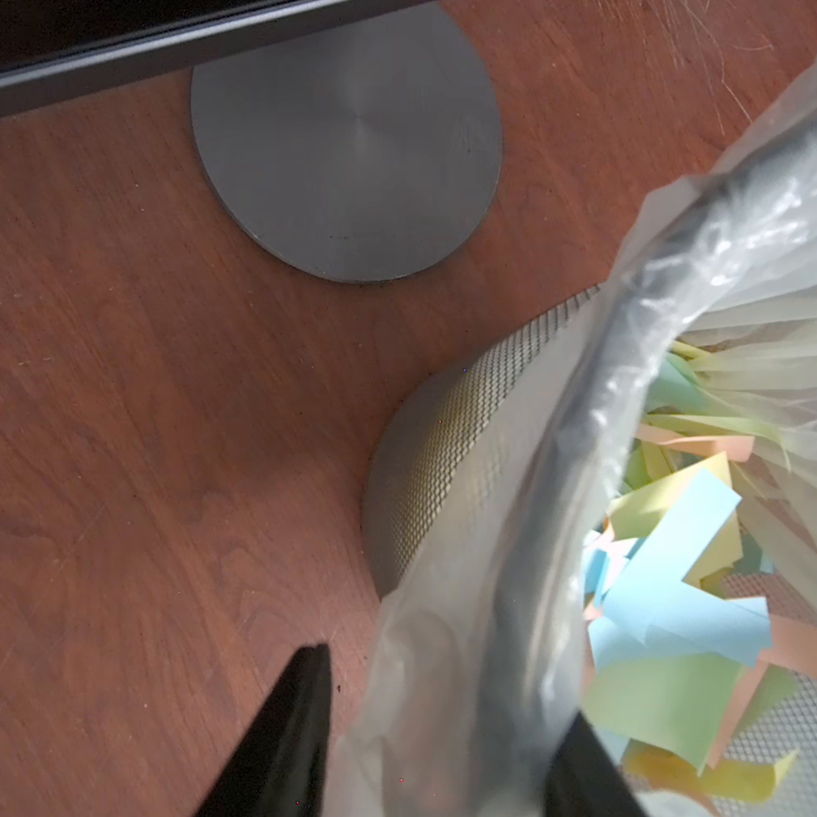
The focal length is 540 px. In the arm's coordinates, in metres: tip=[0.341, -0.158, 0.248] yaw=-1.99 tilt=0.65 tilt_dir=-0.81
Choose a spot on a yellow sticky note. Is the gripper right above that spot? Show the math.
Yellow sticky note: pixel (640, 508)
Where the gripper would land: (425, 651)
Error right in the picture ≈ 0.114 m
Error up in the picture ≈ 0.005 m
Picture right, in the arm's axes = (cos(yaw), sin(yaw)) = (cos(-1.99), sin(-1.99)) = (-0.407, -0.913)
Picture up, in the arm's axes = (-sin(yaw), cos(yaw)) = (0.913, -0.407)
Move = error right × picture right + error up × picture up = 0.114 × (-0.407, -0.913) + 0.005 × (0.913, -0.407) = (-0.042, -0.106) m
New position = tip + move = (0.341, -0.158) + (-0.042, -0.106) = (0.299, -0.264) m
Distance to move = √((-0.042)² + (-0.106)²) = 0.114 m
Lined up (within 0.02 m)? 0.114 ≥ 0.02, so no
